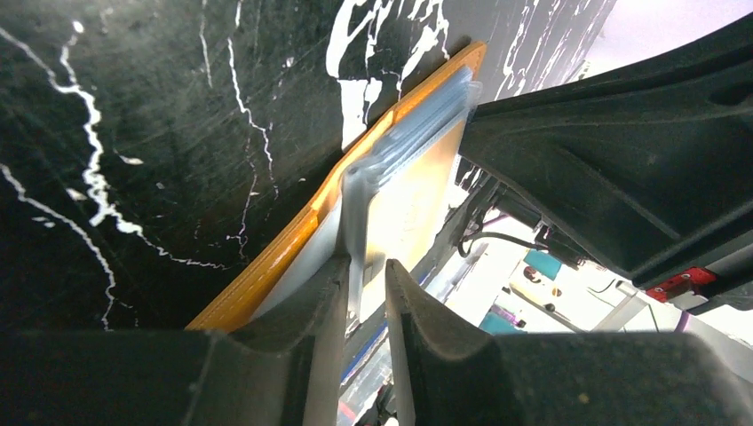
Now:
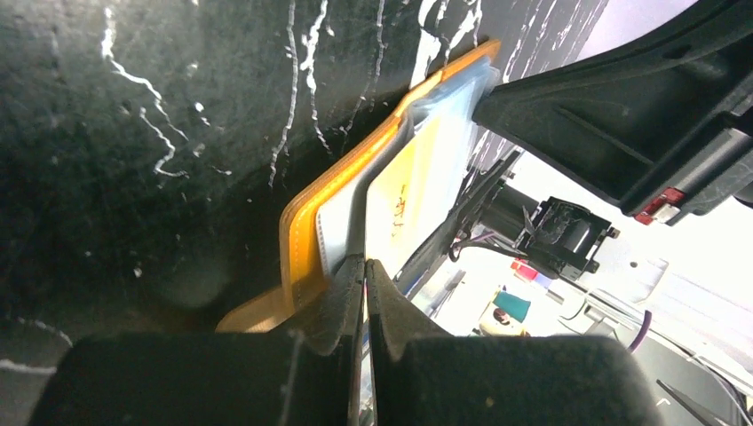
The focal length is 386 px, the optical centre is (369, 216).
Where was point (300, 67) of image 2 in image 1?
[90, 223]
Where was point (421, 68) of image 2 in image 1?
[355, 119]
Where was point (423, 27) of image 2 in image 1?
[339, 78]
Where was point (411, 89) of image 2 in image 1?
[344, 150]
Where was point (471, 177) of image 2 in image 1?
[477, 172]
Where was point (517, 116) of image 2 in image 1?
[505, 146]
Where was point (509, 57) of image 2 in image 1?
[508, 47]
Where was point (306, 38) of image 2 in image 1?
[78, 190]
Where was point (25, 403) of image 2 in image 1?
out of view
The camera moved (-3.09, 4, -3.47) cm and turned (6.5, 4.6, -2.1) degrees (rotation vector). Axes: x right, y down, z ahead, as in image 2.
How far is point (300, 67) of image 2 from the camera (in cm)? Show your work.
Match in image 1: (90, 223)
Lens distortion: small
Without the rotation = (90, 223) rotated by (-6.5, -4.6, 2.1) degrees = (37, 257)
Disparity in x = 37 - 300 = -263 px
Pixels from centre = 37 - 369 = -332 px
Depth = (focal length * move right - pixels from centre * move ahead) / disparity = (386 * (-3.09) - (-332) * (-3.47)) / (-263) = (-1192.74 - 1152.04) / (-263) = -2344.78 / (-263) = 8.9 cm
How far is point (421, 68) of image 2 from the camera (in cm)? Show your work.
Match in image 1: (355, 119)
Lens distortion: small
Without the rotation = (355, 119) rotated by (-6.5, -4.6, 2.1) degrees = (327, 163)
Disparity in y = 163 - 68 = 95 px
Pixels from centre = 163 - 216 = -53 px
Depth = (focal length * move down - pixels from centre * move ahead) / disparity = (386 * 4 - (-53) * (-3.47)) / 95 = (1544 - 183.91) / 95 = 1360.09 / 95 = 14.3 cm
